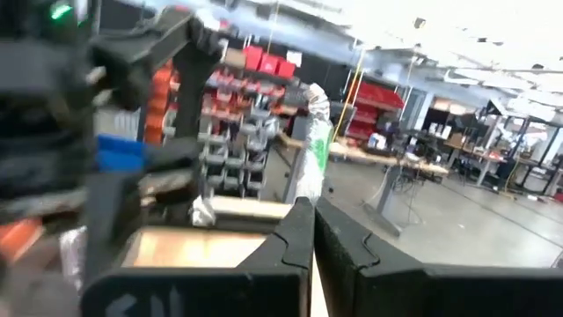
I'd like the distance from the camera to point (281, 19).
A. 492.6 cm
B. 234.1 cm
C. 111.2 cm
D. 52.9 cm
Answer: A
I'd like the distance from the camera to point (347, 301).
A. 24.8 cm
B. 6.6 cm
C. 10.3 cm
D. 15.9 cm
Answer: B
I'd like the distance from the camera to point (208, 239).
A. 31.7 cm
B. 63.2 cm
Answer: B
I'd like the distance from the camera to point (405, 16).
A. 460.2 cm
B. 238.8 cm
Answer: A
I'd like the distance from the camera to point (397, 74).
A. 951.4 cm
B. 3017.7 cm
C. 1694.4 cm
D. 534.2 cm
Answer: D
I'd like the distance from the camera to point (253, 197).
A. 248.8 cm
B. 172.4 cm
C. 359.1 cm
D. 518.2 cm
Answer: A
